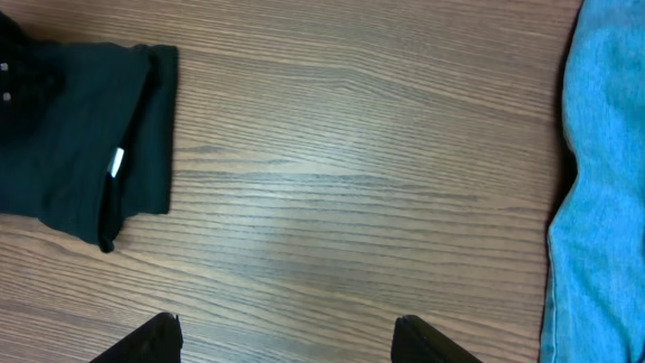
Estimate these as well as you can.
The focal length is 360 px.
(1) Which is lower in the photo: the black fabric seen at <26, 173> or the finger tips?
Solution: the finger tips
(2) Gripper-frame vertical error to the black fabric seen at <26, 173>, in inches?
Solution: 2.0 in down
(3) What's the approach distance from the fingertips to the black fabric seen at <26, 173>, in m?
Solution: 0.260 m
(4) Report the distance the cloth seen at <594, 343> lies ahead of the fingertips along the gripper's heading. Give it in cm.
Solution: 18.1 cm
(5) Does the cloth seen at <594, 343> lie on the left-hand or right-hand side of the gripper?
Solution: right
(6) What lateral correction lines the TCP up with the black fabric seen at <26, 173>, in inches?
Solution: 10.1 in to the left
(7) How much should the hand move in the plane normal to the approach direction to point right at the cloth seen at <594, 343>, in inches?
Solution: 11.3 in to the right, 7.5 in down
